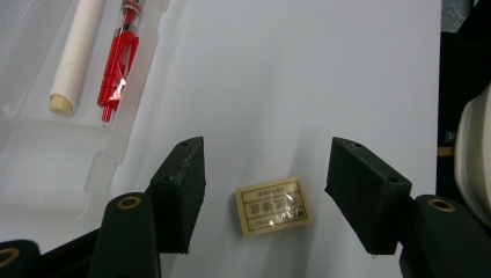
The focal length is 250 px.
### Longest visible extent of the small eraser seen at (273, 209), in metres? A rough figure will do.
0.03

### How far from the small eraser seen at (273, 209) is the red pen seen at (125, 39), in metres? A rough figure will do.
0.13

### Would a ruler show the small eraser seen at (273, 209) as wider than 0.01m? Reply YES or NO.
YES.

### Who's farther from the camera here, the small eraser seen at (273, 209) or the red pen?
red pen

